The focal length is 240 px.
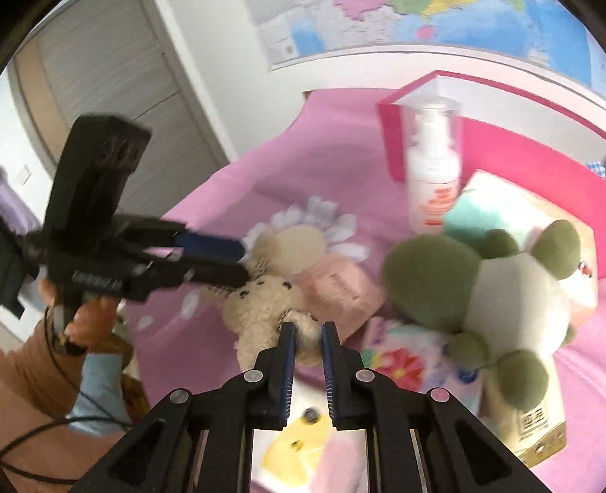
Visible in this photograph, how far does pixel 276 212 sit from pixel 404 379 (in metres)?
0.225

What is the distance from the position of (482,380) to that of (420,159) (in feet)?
0.469

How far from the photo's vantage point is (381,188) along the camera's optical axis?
0.228 metres

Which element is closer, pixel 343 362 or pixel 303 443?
pixel 343 362

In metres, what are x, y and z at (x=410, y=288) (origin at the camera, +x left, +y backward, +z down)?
(-0.056, -0.116, 0.021)

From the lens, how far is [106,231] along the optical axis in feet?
0.404

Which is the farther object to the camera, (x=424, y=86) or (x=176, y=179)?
(x=176, y=179)

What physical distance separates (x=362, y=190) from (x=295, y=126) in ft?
1.053

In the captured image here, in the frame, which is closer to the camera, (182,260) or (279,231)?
(182,260)

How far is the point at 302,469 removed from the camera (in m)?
0.093

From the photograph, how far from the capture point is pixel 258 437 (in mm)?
114

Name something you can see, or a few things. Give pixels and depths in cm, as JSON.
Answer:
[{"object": "floral tissue pack", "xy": [399, 360], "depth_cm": 11.1}]

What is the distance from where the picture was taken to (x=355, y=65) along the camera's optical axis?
39.5 cm

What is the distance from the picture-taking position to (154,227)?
0.168 metres

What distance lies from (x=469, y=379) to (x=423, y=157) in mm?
140

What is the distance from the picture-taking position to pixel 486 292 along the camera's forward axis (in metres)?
0.088

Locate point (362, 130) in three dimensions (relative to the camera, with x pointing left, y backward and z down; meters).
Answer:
(-0.098, -0.369, -0.196)

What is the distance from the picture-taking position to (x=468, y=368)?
87 mm
